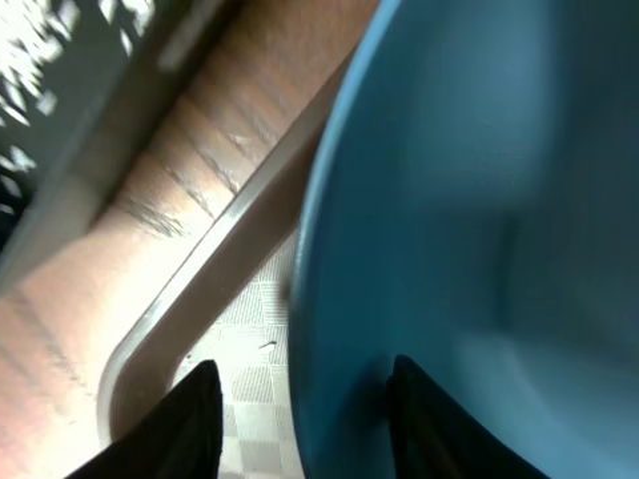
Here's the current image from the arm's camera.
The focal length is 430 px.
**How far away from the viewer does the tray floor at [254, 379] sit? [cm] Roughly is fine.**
12 cm

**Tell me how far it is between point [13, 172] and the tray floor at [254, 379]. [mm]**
90 mm

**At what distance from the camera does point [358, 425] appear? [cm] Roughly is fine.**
9 cm

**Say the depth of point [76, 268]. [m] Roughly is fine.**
0.12 m

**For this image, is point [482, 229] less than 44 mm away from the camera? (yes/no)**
No

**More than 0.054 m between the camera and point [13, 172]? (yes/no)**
Yes

